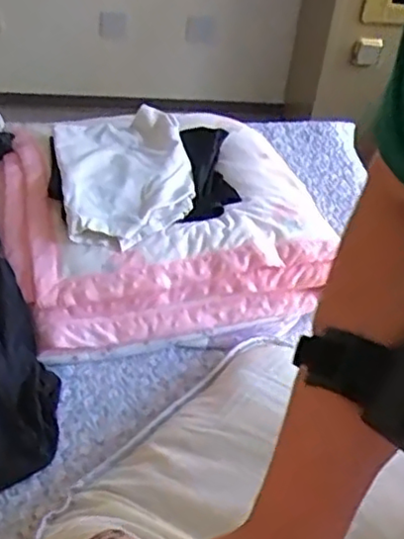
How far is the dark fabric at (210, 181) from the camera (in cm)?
100.7
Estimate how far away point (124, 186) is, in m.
0.986
